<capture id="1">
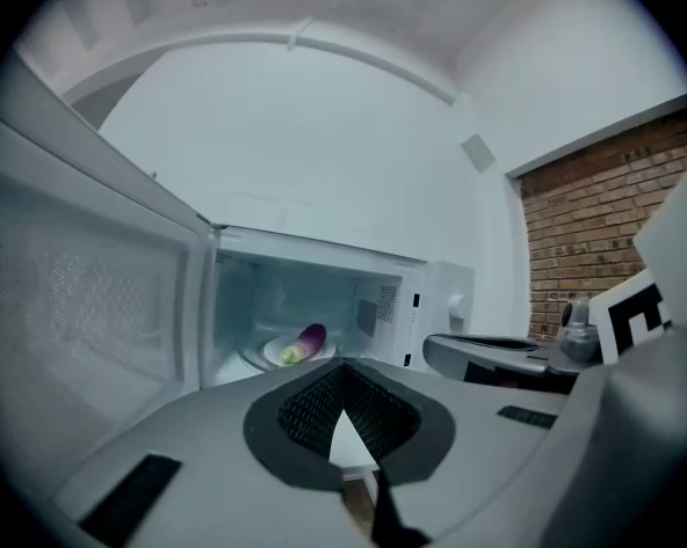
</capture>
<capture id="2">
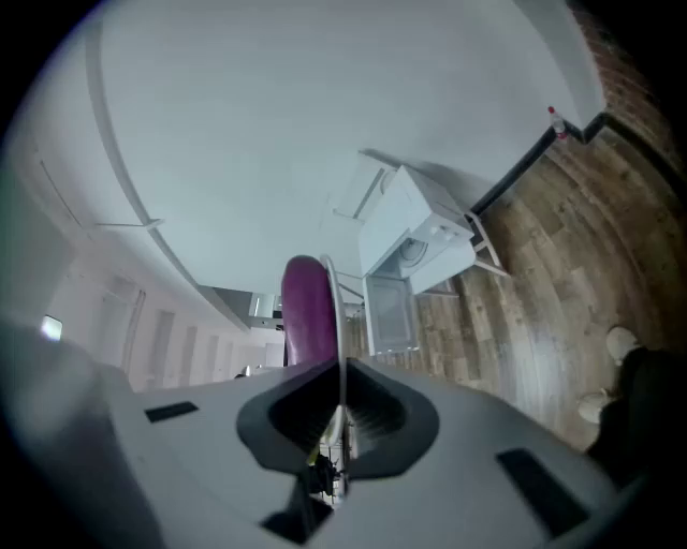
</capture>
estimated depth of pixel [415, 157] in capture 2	55 centimetres
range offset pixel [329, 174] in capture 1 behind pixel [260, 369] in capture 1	37 centimetres
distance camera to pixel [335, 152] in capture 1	60 centimetres
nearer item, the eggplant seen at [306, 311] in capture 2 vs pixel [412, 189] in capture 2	the eggplant seen at [306, 311] in capture 2
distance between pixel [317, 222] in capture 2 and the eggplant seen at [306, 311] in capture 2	84 centimetres
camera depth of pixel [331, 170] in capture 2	63 centimetres
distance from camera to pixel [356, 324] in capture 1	44 centimetres
